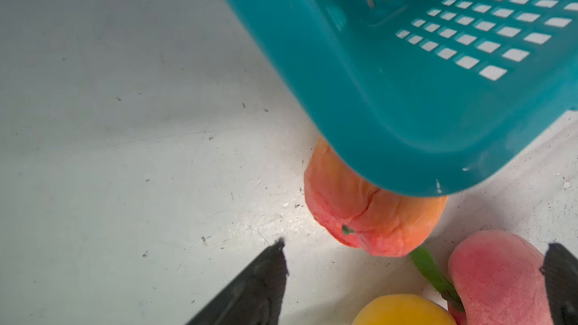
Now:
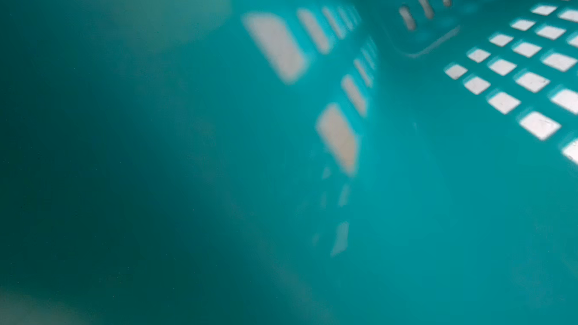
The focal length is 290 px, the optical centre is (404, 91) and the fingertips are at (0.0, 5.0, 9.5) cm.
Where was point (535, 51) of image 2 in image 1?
[452, 18]
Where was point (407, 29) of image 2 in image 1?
[369, 7]
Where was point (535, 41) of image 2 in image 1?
[454, 11]
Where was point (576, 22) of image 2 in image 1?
out of view
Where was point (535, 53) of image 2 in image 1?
[451, 19]
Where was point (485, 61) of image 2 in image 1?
[422, 25]
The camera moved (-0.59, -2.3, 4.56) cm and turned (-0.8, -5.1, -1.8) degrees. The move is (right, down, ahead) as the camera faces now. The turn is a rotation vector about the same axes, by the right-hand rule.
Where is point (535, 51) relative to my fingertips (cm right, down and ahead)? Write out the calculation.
In image 1: (452, 18)
Lens distortion: small
Without the rotation = (452, 18) rotated by (0.8, 5.1, 1.8) degrees = (482, 14)
Disparity in x = 482 - 535 = -53 px
Pixels from centre = 482 - 404 = 78 px
Depth = (focal length * move right - pixels from centre * move ahead) / disparity = (290 * (-0.59) - 78 * 4.56) / (-53) = (-171.1 - 355.68) / (-53) = -526.78 / (-53) = 9.9 cm
Right of the camera = (x - centre x) * depth / focal length = (535 - 404) * 9.9 / 290 = 4.5 cm
Down from the camera = (y - centre y) * depth / focal length = (51 - 91) * 9.9 / 290 = -1.4 cm
From the fingertips = (right, down, depth) - fingertips = (4.5, -1.4, 9.9) - (0.0, 5.0, 9.5) = (4.5, -6.4, 0.4) cm
Between the fingers? no
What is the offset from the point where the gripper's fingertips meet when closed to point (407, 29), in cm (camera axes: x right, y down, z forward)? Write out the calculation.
In image 1: (369, 7)
Lens distortion: small, but non-square pixels can throw off triangulation
Depth ≈ 11.7 cm
Right of the camera = (x - centre x) * depth / focal length = (407 - 404) * 11.7 / 290 = 0.1 cm
Down from the camera = (y - centre y) * depth / focal length = (29 - 91) * 11.7 / 290 = -2.5 cm
From the fingertips = (right, down, depth) - fingertips = (0.1, -2.5, 11.7) - (0.0, 5.0, 9.5) = (0.1, -7.5, 2.2) cm
Between the fingers? no
